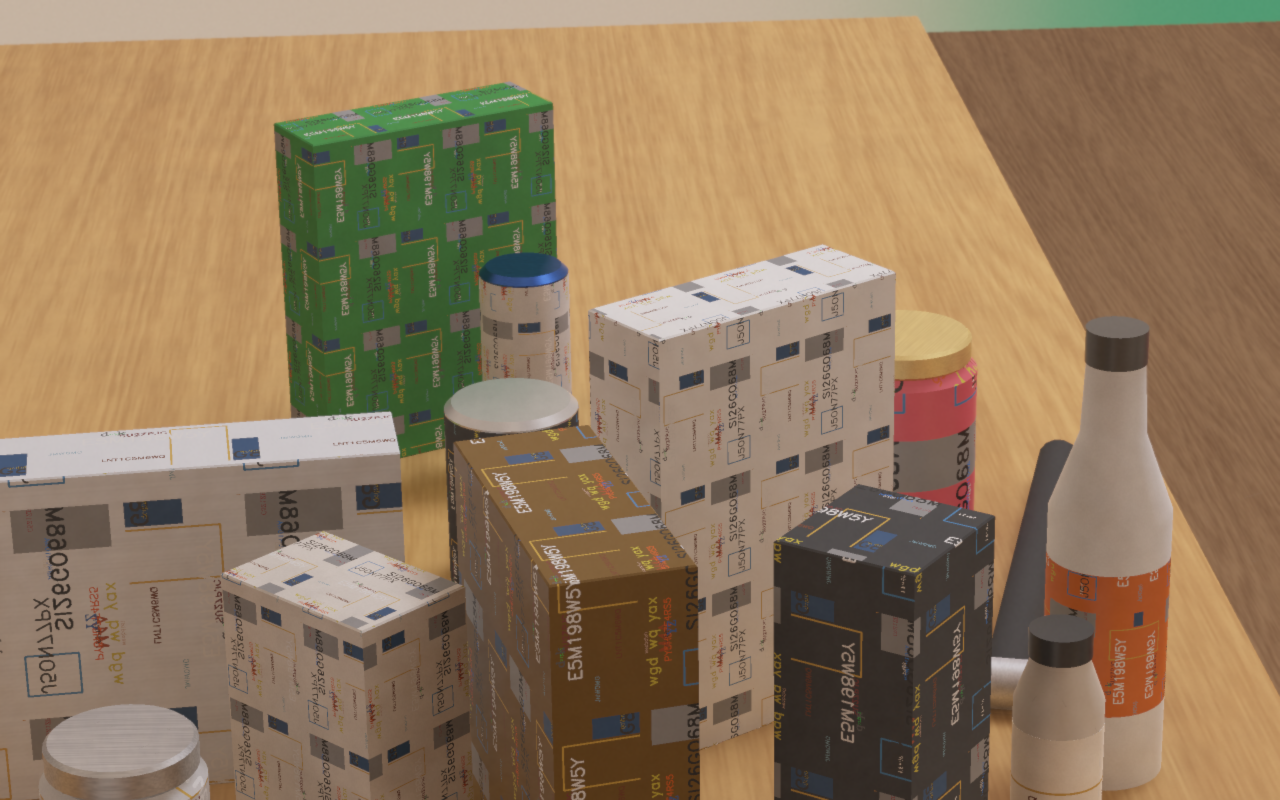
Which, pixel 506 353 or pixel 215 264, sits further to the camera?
pixel 215 264

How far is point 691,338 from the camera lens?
5.165 feet

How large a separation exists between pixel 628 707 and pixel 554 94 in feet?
4.65

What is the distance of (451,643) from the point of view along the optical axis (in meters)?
1.47

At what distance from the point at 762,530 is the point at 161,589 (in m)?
0.30

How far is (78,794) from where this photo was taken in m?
1.41

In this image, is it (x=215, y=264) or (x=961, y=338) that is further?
(x=215, y=264)

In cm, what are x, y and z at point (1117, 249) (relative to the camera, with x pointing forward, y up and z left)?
(499.0, 22.8, -72.3)

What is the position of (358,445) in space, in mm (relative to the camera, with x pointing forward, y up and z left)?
(1592, -22, 136)

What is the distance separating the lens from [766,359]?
160.9 centimetres

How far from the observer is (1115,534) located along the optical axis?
1.56 meters

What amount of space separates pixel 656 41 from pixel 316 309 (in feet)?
3.26

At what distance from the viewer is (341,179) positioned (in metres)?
1.94

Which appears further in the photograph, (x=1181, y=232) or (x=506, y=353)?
(x=1181, y=232)

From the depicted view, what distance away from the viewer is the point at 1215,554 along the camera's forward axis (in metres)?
3.95

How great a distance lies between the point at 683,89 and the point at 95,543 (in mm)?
1263

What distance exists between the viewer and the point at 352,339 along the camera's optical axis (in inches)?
77.81
